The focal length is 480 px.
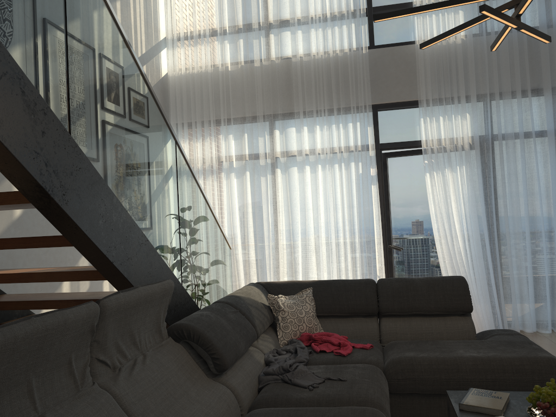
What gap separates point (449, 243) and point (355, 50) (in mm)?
2322

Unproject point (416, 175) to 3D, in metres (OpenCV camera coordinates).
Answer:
(1.57, -0.38, 5.46)

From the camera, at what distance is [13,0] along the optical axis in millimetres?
1612

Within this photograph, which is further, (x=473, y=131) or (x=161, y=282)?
(x=473, y=131)

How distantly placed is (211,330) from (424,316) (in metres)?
1.74

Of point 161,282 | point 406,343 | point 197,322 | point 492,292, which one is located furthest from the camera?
point 492,292

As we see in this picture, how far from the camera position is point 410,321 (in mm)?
3411

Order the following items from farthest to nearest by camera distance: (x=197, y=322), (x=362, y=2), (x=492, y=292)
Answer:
(x=362, y=2)
(x=492, y=292)
(x=197, y=322)

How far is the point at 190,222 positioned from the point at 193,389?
1.24 metres

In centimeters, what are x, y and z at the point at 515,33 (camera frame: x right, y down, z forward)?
(241, -178, 489)

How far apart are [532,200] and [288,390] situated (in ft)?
12.1

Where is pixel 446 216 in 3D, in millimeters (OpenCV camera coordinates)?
(1703, 85, 4879)

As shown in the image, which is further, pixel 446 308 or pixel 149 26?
pixel 149 26

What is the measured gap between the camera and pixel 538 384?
258 centimetres

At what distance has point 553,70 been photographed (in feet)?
15.9

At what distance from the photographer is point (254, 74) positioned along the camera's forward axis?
540 centimetres

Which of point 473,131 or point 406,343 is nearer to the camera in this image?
point 406,343

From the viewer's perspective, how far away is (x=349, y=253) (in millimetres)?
5156

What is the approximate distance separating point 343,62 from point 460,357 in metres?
3.57

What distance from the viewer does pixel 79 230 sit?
6.05ft

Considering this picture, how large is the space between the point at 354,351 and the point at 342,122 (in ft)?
9.45

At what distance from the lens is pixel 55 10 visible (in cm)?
183

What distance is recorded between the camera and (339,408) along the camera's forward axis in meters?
2.08
